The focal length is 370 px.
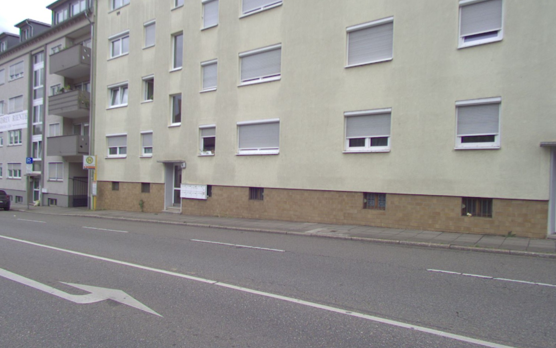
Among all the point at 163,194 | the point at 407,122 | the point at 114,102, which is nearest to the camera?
the point at 407,122

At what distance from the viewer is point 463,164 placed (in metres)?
11.5

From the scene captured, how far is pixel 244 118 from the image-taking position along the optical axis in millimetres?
15938

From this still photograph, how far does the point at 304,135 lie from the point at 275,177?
2003mm

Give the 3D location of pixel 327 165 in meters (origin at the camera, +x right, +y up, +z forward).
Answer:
(1.75, 0.30, 13.78)

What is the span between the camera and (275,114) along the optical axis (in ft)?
49.4

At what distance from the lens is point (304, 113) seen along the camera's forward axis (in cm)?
1432

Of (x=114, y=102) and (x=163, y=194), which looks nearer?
(x=163, y=194)

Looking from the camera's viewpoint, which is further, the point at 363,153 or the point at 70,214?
the point at 70,214

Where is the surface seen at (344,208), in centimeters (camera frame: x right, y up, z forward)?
(229, -117, 1341)

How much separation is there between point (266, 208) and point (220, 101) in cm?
519

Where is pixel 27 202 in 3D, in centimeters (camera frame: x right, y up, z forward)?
(-1983, -218, 2789)

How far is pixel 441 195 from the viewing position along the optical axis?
11770mm

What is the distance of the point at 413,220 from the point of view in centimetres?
1221

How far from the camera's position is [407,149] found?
12.3 metres

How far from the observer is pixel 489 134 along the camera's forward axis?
11.4 metres

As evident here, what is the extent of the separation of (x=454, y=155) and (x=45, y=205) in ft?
88.7

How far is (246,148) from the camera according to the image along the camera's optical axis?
16.0 m

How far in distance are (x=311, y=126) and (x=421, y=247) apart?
6.10 m

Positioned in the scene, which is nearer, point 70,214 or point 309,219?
point 309,219

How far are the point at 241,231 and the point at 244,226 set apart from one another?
0.53 metres

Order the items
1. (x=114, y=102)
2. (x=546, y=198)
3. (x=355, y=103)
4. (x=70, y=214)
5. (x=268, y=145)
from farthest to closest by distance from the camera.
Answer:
(x=114, y=102), (x=70, y=214), (x=268, y=145), (x=355, y=103), (x=546, y=198)

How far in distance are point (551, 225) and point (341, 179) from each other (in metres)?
5.78
